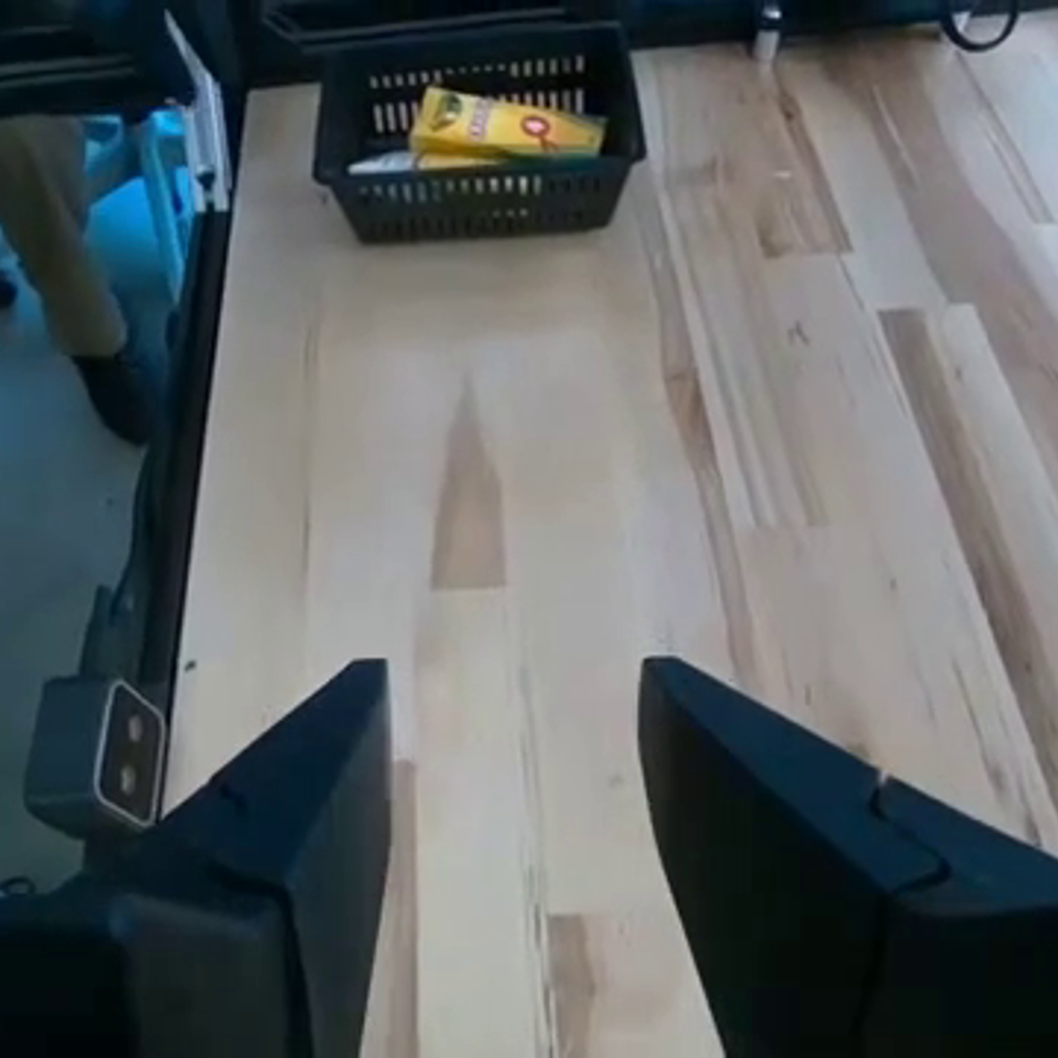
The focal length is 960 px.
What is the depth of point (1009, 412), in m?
0.410
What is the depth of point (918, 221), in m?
0.473
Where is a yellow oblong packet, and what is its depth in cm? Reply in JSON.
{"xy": [477, 127], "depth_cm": 48.9}
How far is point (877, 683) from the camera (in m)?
0.353
